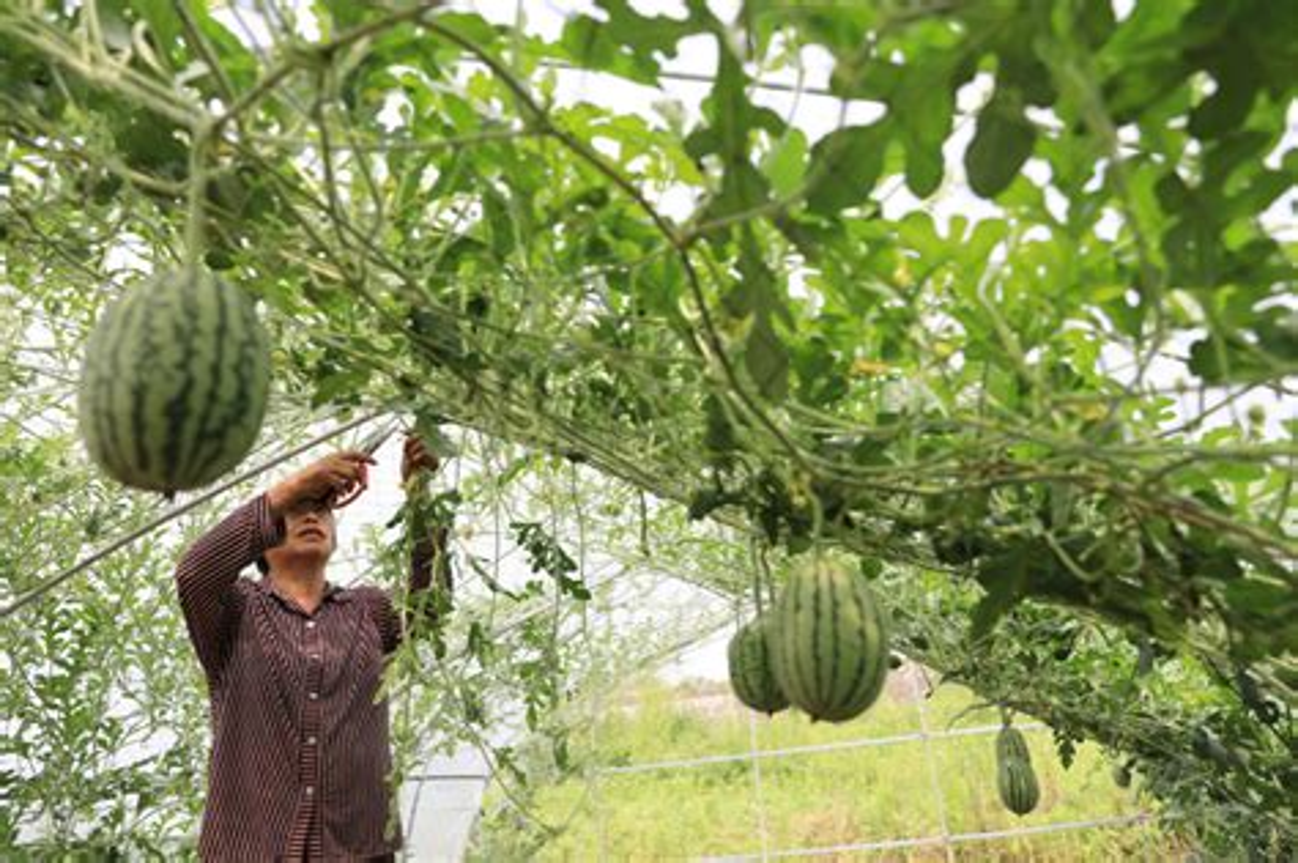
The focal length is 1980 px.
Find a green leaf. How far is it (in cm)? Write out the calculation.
Pixel: (998, 146)
Endpoints: (984, 195), (1009, 102)
Size in pixels = √((1009 - 984)² + (195 - 102)²) = 96 px
Real size ≈ 7.8 cm
Depth = focal length × real size / size in pixels = 1980 × 7.8 / 96 = 160.9 cm
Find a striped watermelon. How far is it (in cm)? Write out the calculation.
Pixel: (173, 382)
Endpoints: (138, 486), (212, 278)
Size in pixels = √((212 - 138)² + (486 - 278)²) = 221 px
Real size ≈ 18.0 cm
Depth = focal length × real size / size in pixels = 1980 × 18.0 / 221 = 161.3 cm
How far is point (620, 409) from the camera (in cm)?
220.7
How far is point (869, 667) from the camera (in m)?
1.848
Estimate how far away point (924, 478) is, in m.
1.895
